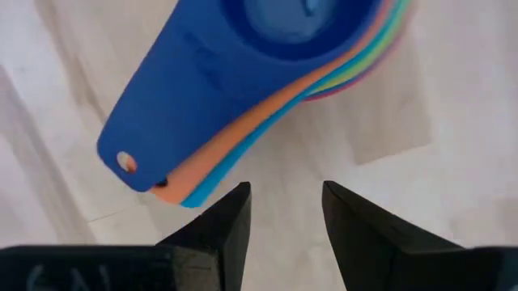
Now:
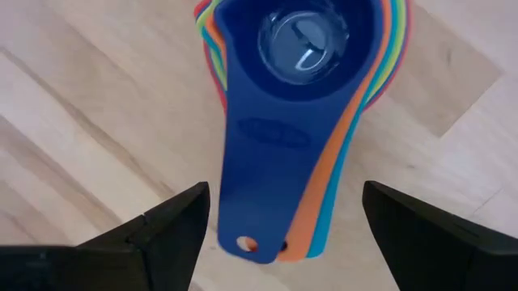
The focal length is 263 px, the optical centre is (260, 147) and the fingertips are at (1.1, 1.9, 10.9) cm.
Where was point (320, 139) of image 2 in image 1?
[252, 98]
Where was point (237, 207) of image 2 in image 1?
[130, 117]
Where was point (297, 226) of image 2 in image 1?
[184, 170]
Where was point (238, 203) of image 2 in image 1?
[132, 113]
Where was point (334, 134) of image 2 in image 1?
[268, 101]
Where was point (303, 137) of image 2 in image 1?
[235, 86]
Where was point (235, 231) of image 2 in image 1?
[118, 144]
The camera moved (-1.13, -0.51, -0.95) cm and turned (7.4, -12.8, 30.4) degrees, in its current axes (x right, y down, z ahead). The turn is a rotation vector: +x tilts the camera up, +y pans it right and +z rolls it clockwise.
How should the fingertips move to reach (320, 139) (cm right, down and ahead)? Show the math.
Same point in image 1: (252, 98)
Lens distortion: small
With the camera's turn undone = (252, 98) rotated by (-7.4, 12.8, -30.4) degrees = (293, 126)
Parallax in x = 293 - 320 = -27 px
Pixels from centre = 293 - 260 = 33 px
Depth = (focal length * move right - pixels from centre * move ahead) / parallax = (263 * (-1.13) - 33 * (-0.95)) / (-27) = (-297.19 - (-31.35)) / (-27) = -265.84 / (-27) = 9.8 cm
Right of the camera = (x - centre x) * depth / focal length = (320 - 260) * 9.8 / 263 = 2.2 cm
Down from the camera = (y - centre y) * depth / focal length = (139 - 147) * 9.8 / 263 = -0.3 cm
From the fingertips = (right, down, depth) - fingertips = (2.2, -0.3, 9.8) - (1.1, 1.9, 10.9) = (1.1, -2.2, -1.1) cm
Would closing now pinch that exact spot? no
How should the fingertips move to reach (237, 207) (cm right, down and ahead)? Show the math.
Same point in image 1: (130, 117)
Lens distortion: small
With the camera's turn undone = (130, 117) rotated by (-7.4, 12.8, -30.4) degrees = (205, 201)
Parallax in x = 205 - 237 = -32 px
Pixels from centre = 205 - 260 = -55 px
Depth = (focal length * move right - pixels from centre * move ahead) / parallax = (263 * (-1.13) - (-55) * (-0.95)) / (-32) = (-297.19 - 52.25) / (-32) = -349.44 / (-32) = 10.9 cm
Right of the camera = (x - centre x) * depth / focal length = (237 - 260) * 10.9 / 263 = -1.0 cm
Down from the camera = (y - centre y) * depth / focal length = (207 - 147) * 10.9 / 263 = 2.5 cm
From the fingertips = (right, down, depth) - fingertips = (-1.0, 2.5, 10.9) - (1.1, 1.9, 10.9) = (-2.1, 0.6, 0.0) cm
Would closing now pinch that exact spot? yes
